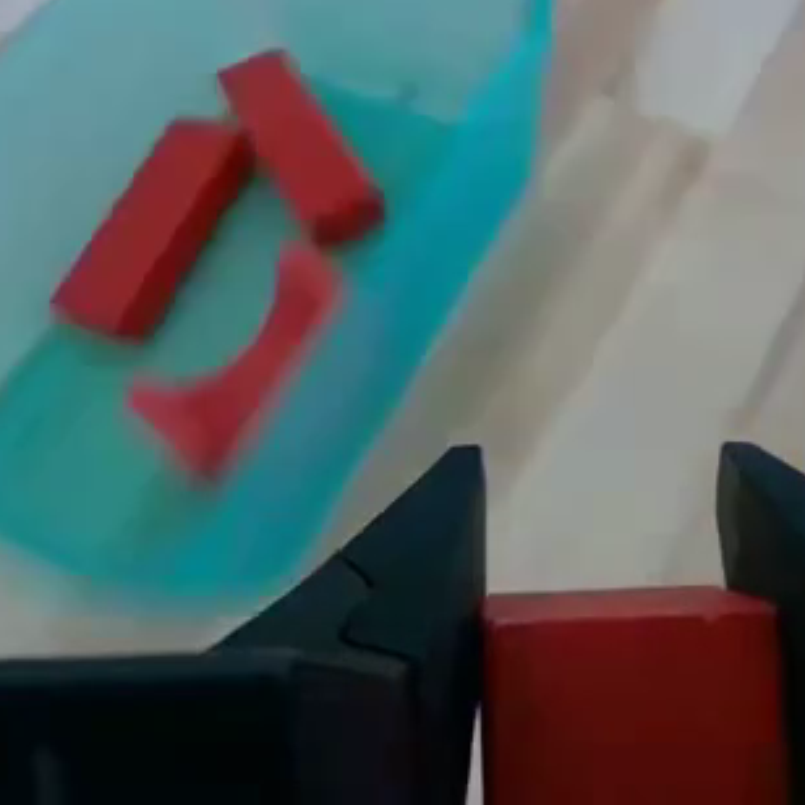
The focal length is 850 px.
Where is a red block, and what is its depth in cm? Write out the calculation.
Location: (633, 699)
Endpoints: (484, 696), (780, 696)
Apparent size = 780 - 484 = 296 px
Real size: about 2.8 cm
Depth = focal length * real size / apparent size = 850 * 2.8 / 296 = 8.0 cm
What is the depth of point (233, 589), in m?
0.210
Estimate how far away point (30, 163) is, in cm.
23.7
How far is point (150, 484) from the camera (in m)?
0.231
